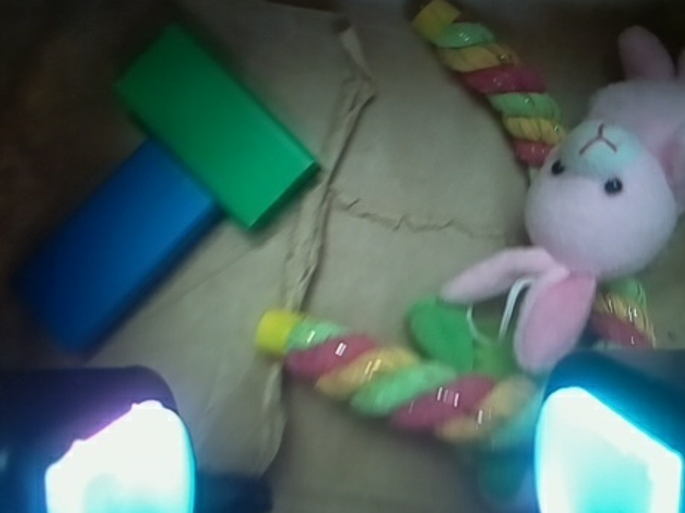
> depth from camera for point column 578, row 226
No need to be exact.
12cm.
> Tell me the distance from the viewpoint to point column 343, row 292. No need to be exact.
16cm.
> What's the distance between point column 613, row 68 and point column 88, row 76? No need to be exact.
17cm.
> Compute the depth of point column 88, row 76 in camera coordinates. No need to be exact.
15cm.
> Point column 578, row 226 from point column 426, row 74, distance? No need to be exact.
7cm.
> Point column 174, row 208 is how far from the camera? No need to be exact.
14cm.
